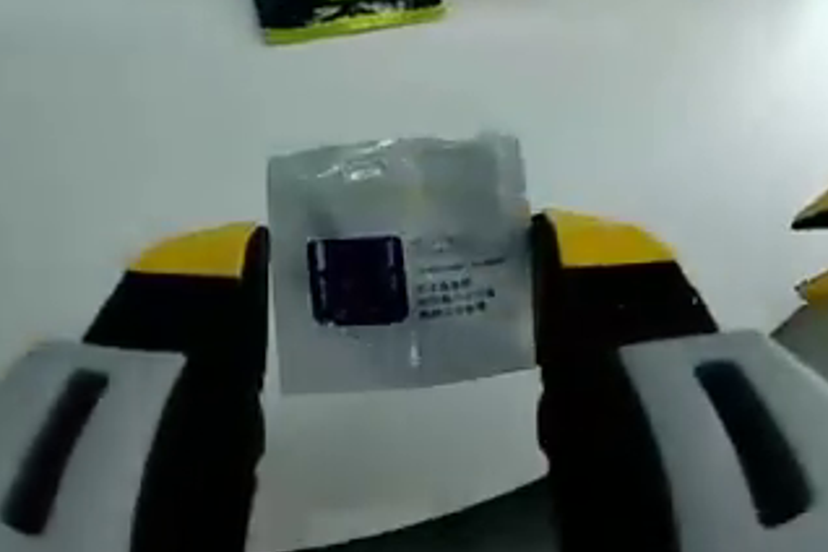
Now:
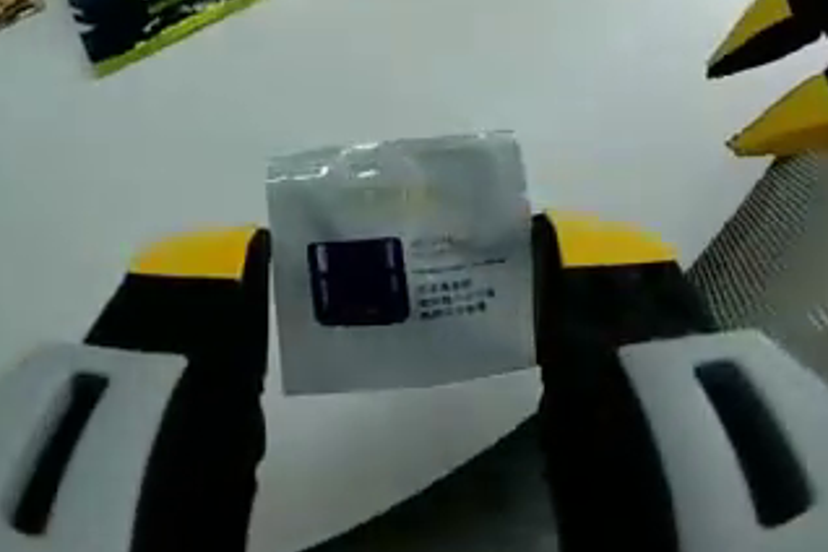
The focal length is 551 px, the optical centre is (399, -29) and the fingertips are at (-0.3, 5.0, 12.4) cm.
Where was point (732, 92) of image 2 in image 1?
[805, 242]
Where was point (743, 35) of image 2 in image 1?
out of view
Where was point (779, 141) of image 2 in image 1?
out of view
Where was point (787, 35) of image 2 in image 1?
out of view
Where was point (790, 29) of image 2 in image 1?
out of view
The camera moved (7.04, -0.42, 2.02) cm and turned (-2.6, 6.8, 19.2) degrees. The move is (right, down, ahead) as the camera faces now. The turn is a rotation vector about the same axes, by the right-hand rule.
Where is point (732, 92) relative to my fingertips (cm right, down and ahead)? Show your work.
Same point in image 1: (805, 242)
Lens distortion: too large to triangulate
Depth ≈ 26.1 cm
Right of the camera ≈ 18.6 cm
Down from the camera ≈ 6.8 cm
Offset = (right, down, depth) − fingertips = (18.6, 6.8, 26.1) − (-0.3, 5.0, 12.4) = (18.9, 1.8, 13.7) cm
Between the fingers? no
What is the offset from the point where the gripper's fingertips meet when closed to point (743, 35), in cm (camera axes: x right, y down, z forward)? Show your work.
Same point in image 1: out of view, so can't triangulate
Depth ≈ 18.9 cm
Right of the camera ≈ 13.8 cm
Down from the camera ≈ 2.6 cm
Offset = (right, down, depth) − fingertips = (13.8, 2.6, 18.9) − (-0.3, 5.0, 12.4) = (14.1, -2.4, 6.5) cm
Between the fingers? no
